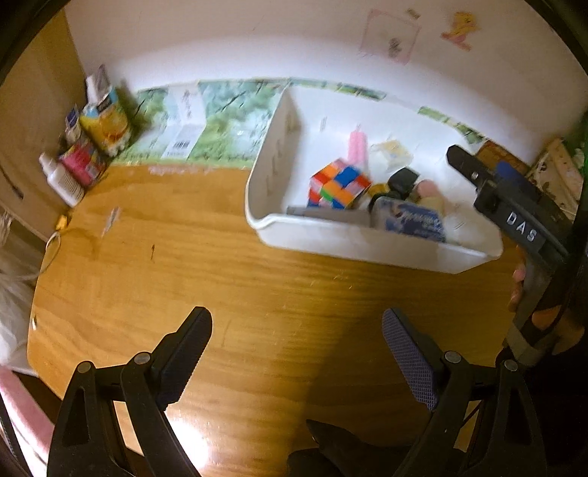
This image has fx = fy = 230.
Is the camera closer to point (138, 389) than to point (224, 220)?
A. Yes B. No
A.
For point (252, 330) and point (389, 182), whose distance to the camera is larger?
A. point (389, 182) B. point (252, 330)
A.
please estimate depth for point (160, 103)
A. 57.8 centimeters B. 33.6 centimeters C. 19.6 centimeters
B.
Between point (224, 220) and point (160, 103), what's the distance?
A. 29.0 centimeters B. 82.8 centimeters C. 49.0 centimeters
A.
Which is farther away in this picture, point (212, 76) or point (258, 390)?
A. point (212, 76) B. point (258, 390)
A.
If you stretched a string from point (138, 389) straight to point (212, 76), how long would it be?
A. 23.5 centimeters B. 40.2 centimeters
B.
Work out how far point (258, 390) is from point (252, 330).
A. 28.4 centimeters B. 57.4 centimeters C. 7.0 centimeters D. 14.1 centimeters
C.
